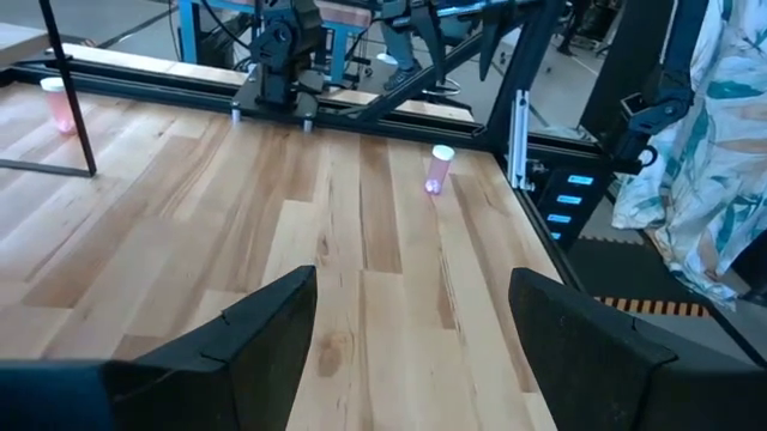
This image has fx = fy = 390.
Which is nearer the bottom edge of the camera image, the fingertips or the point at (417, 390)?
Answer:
the point at (417, 390)
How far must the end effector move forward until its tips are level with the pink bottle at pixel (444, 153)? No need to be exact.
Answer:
394 millimetres
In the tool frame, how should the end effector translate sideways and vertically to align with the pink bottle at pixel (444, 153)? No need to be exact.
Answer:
62 millimetres right, 35 millimetres down
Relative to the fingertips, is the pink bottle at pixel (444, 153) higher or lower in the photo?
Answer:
higher
